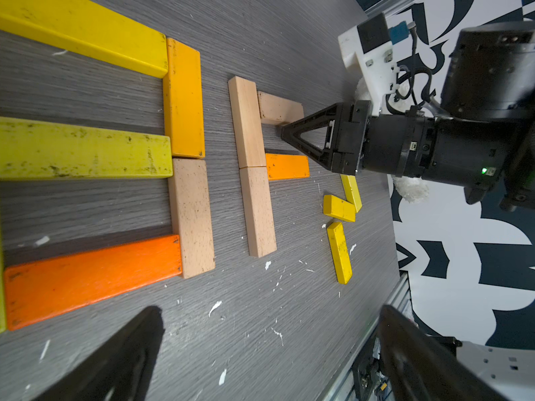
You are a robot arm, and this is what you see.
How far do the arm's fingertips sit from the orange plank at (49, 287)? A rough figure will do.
About 12 centimeters.
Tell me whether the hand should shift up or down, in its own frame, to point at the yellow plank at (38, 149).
It's up.
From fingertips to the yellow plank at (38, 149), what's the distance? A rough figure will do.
Looks like 15 centimeters.
